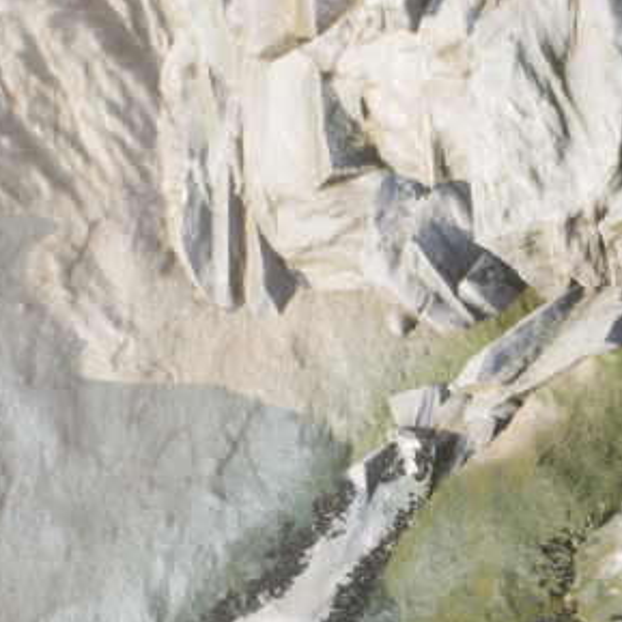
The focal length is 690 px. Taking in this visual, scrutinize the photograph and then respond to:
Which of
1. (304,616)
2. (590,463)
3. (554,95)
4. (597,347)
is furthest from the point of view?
(304,616)

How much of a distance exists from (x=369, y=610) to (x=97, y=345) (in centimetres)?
1821

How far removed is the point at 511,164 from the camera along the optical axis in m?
15.8

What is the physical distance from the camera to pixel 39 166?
1397 inches

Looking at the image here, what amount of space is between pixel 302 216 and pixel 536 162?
31.7ft

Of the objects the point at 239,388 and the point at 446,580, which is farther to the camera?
the point at 239,388

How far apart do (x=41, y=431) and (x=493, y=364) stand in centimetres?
1934

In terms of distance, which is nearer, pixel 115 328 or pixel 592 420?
pixel 592 420

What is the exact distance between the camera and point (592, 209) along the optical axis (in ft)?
46.5

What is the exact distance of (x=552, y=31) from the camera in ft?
51.5

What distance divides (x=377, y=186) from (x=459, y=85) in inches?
151

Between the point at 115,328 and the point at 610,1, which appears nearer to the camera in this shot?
the point at 610,1

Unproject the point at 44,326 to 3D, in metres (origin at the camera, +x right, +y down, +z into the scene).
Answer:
(-10.74, 0.92, 31.23)

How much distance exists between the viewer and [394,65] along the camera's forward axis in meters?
19.9

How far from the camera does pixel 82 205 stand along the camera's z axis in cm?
3317

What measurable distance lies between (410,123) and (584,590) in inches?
542

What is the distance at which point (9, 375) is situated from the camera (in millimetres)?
30699

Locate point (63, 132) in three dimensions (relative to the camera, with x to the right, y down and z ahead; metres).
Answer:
(-10.80, -7.75, 35.35)

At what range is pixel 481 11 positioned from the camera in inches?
699

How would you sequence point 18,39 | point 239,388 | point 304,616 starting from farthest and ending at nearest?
point 18,39 > point 239,388 > point 304,616

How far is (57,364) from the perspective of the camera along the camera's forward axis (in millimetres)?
29876

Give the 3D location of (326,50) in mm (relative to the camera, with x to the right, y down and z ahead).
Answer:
(661, -7457, 21704)

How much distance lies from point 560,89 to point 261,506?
13.6 m
